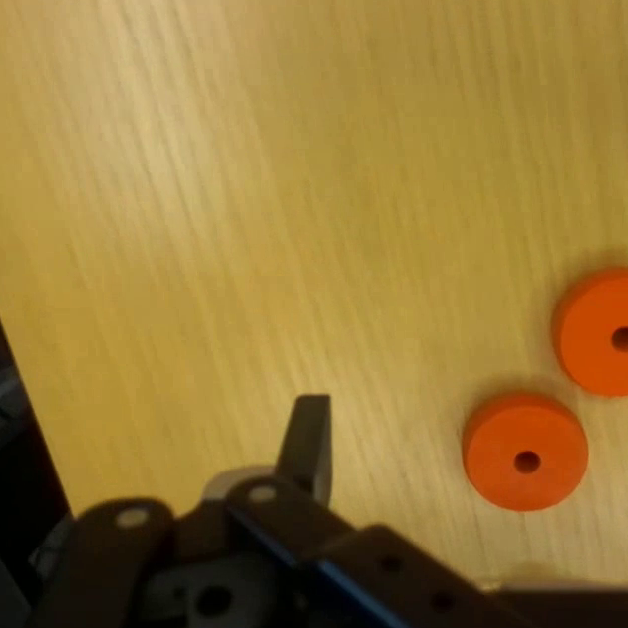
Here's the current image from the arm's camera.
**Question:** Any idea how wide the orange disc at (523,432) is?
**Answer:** 1.4 inches

